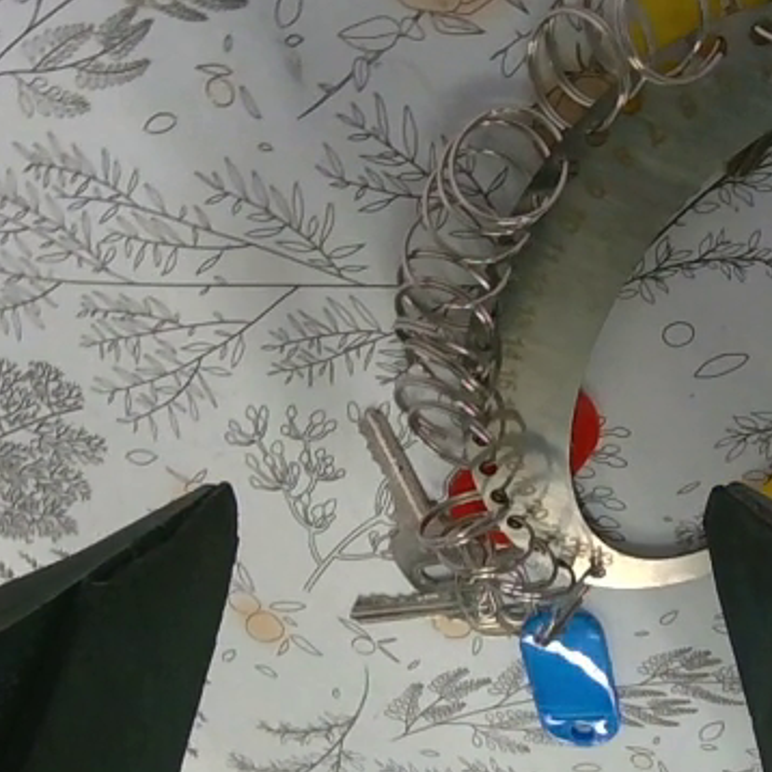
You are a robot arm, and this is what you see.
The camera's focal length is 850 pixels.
**Question:** Splitting the image with a vertical line between the blue tag at pixel (568, 671) and the bare key at pixel (408, 520), is the bare key at pixel (408, 520) in the left or right part?
**Answer:** left

**Question:** In this photo, which edge of the bare key at pixel (408, 520) faces toward the blue tag at pixel (568, 671): left or right?
**Answer:** right

